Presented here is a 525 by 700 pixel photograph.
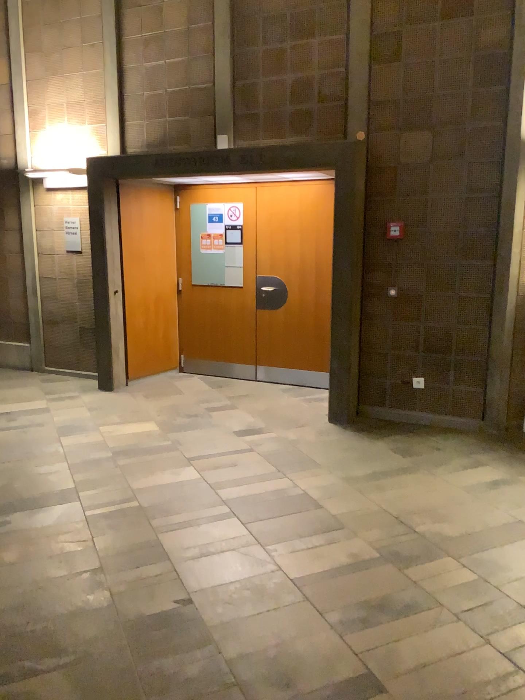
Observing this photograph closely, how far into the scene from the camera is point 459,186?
14.6 feet

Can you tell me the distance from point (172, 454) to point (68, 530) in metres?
1.15

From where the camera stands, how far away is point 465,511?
326 centimetres

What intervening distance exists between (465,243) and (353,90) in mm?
1525

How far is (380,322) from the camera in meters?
4.88

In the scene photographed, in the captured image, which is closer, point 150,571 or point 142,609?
point 142,609

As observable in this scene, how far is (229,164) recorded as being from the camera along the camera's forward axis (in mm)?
4832

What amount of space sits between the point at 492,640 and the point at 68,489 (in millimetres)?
2411

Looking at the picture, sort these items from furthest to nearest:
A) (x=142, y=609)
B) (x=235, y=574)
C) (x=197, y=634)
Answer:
1. (x=235, y=574)
2. (x=142, y=609)
3. (x=197, y=634)

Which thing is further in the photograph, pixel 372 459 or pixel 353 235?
pixel 353 235

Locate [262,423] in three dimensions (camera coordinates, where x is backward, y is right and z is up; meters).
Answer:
(-4.79, 0.01, -0.67)

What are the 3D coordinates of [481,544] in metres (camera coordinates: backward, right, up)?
(-2.92, 1.11, -1.02)

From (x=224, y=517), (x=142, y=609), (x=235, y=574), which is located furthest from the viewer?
(x=224, y=517)

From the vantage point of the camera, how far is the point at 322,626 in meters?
2.28

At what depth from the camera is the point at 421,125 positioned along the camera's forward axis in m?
4.50

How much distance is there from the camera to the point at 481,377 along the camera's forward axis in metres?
4.64

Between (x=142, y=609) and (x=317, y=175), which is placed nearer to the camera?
(x=142, y=609)

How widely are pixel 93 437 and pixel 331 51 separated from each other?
359cm

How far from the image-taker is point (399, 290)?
4785 millimetres

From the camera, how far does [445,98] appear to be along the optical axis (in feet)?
14.4

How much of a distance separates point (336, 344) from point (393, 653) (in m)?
2.91

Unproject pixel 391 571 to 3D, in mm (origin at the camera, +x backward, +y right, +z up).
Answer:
(-2674, 597, -1056)

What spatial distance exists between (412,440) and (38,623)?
298 centimetres
